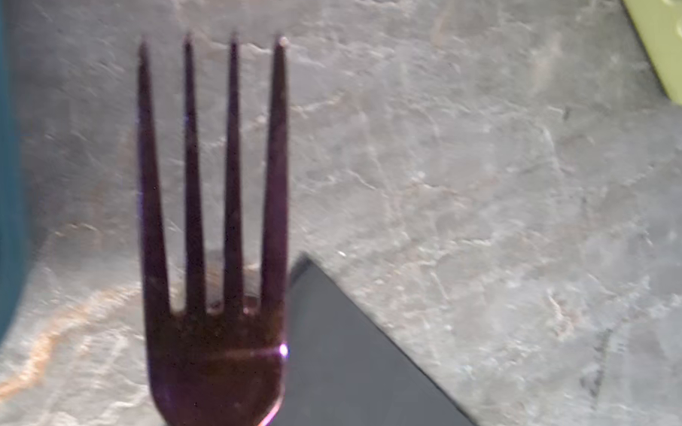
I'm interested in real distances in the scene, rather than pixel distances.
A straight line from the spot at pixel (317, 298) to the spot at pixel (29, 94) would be 13 cm long.
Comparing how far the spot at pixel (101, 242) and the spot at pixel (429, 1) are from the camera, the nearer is the spot at pixel (101, 242).
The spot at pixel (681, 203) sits 28 cm from the camera.
